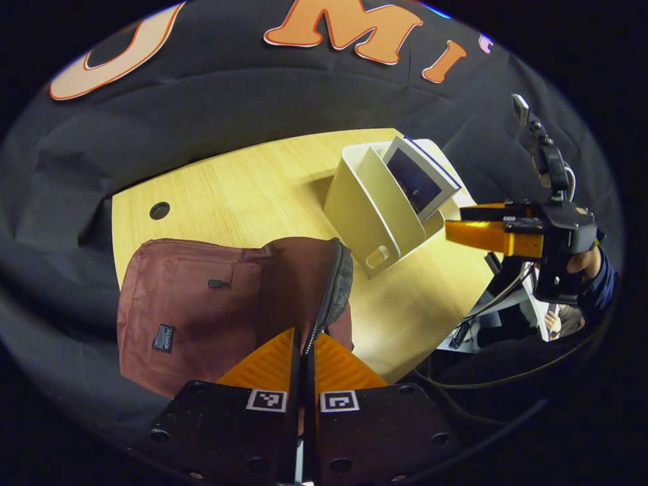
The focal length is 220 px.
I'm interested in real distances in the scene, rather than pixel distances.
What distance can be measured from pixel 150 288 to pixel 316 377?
13.12 inches

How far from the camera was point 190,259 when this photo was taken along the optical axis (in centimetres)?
30.7

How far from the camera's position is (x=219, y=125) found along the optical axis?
40.7 centimetres

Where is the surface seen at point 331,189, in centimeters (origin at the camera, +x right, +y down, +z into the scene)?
(1.8, -13.6, 46.9)

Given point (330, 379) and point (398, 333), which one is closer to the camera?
point (330, 379)

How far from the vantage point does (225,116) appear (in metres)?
0.383

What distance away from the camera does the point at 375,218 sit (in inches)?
14.77

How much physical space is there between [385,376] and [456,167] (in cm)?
135.4

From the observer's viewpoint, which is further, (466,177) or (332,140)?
(466,177)

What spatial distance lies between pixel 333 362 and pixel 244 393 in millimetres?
52

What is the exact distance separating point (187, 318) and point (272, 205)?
0.346 metres

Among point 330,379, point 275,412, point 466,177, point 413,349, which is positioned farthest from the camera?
point 466,177

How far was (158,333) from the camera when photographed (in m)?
0.239

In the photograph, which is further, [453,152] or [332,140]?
[453,152]

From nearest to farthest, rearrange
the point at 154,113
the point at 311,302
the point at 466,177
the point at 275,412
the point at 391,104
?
the point at 275,412 < the point at 311,302 < the point at 154,113 < the point at 391,104 < the point at 466,177

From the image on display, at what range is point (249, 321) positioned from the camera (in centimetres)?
30.6

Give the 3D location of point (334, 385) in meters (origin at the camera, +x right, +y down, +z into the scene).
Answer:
(0.007, 0.071, 0.076)

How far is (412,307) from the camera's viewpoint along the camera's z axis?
45.9cm

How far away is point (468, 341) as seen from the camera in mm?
1175

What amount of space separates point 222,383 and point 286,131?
0.685m

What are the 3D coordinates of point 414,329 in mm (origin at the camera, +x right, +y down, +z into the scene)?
(214, 222, 432)

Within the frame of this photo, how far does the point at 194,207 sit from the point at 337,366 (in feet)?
1.670

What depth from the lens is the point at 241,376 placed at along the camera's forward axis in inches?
2.96
